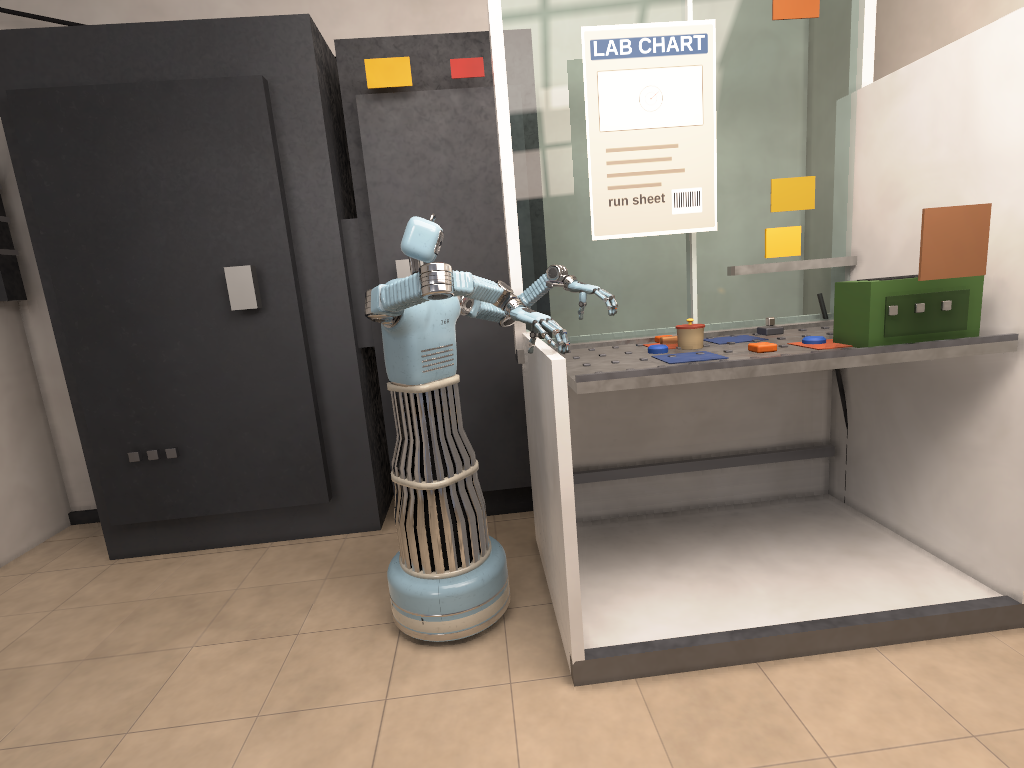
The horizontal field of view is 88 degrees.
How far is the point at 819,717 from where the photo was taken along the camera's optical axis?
1.498 metres

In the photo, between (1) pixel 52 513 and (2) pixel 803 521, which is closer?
(2) pixel 803 521

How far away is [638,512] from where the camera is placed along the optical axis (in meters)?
2.650

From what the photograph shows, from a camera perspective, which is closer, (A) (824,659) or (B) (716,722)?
(B) (716,722)

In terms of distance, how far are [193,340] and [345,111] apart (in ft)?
4.355

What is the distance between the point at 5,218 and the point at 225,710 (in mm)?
3006

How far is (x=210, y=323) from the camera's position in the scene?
257.6cm

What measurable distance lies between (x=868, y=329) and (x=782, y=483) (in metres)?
1.210

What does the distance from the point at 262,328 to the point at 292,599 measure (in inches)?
50.05

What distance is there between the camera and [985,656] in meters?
1.668

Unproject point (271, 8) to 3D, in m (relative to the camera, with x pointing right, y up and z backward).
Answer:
(-1.330, 2.077, -2.937)

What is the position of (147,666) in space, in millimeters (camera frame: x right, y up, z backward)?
(-1340, -1039, -1953)

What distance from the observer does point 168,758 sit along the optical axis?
60.79 inches

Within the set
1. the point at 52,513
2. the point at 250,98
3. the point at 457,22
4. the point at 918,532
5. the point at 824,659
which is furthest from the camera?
the point at 52,513

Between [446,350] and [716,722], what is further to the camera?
[446,350]

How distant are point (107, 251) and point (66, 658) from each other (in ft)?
5.707

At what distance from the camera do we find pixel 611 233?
2.143m

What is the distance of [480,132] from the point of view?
8.302 ft

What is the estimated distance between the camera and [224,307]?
101.06 inches

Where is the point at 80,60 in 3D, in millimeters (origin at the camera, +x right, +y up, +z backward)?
(-1944, 1457, -2392)

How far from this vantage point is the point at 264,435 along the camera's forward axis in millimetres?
2695

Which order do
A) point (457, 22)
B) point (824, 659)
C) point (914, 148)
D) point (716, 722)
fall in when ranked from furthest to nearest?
1. point (457, 22)
2. point (914, 148)
3. point (824, 659)
4. point (716, 722)

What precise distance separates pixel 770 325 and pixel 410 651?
6.090ft
